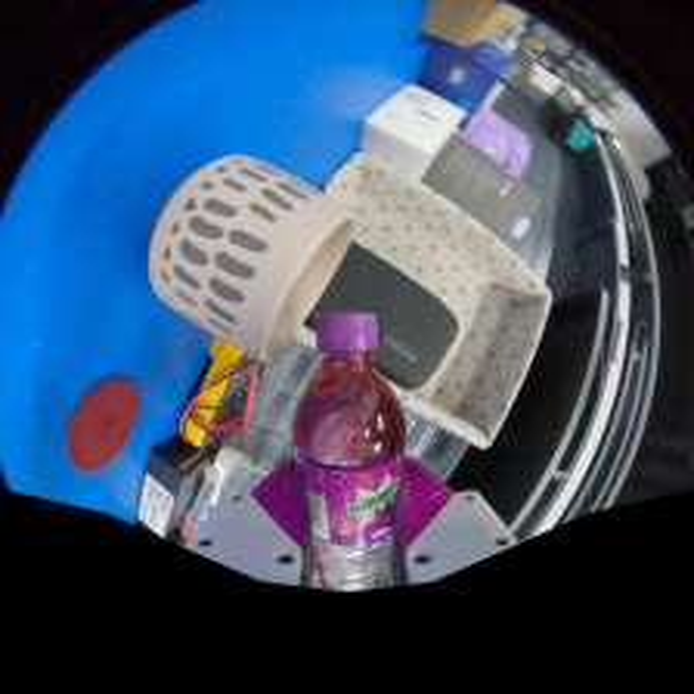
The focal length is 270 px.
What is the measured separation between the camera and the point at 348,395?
0.356ft

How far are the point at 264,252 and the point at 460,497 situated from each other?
126mm

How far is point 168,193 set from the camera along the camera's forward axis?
0.10 metres

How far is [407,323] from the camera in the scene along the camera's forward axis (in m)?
0.29

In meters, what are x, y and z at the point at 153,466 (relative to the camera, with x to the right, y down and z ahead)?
(-0.216, 0.133, 0.218)

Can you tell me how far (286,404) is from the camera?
14.35 inches

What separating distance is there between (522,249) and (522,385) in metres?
0.42

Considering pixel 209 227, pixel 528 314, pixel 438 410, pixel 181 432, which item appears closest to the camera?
pixel 209 227

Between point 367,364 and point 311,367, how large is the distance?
25.8 cm

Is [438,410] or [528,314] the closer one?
[438,410]

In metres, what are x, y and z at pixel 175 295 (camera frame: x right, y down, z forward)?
(-0.085, -0.025, 0.112)

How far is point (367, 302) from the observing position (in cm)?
28.7

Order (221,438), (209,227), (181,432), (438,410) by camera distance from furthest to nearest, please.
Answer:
1. (221,438)
2. (438,410)
3. (181,432)
4. (209,227)

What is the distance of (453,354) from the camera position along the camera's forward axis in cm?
37.1

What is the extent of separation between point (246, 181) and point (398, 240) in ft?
1.01

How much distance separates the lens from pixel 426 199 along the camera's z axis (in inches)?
12.11

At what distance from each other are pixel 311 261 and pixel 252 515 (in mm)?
152

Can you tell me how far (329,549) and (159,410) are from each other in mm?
211

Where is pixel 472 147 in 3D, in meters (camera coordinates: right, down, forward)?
(0.202, -0.323, 0.313)

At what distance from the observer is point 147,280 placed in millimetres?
123

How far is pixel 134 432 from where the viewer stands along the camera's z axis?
17.8 centimetres

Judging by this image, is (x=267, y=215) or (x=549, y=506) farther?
(x=549, y=506)

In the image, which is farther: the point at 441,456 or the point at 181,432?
the point at 441,456
